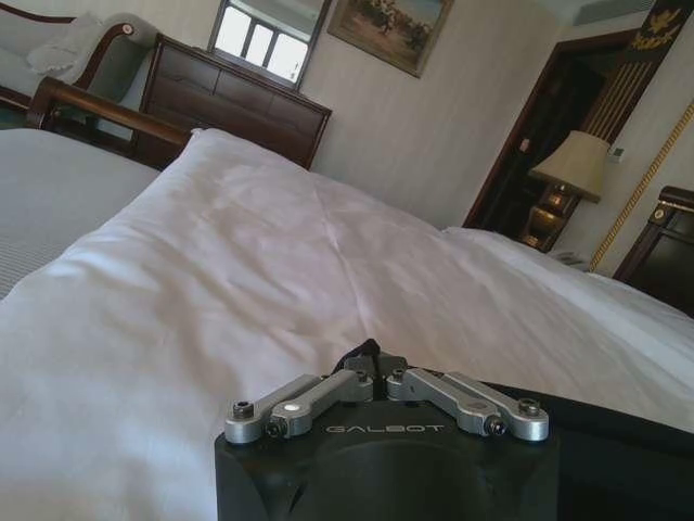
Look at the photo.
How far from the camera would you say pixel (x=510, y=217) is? 377 centimeters
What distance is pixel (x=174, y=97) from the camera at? 271 centimeters
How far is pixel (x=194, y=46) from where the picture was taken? 304 centimeters
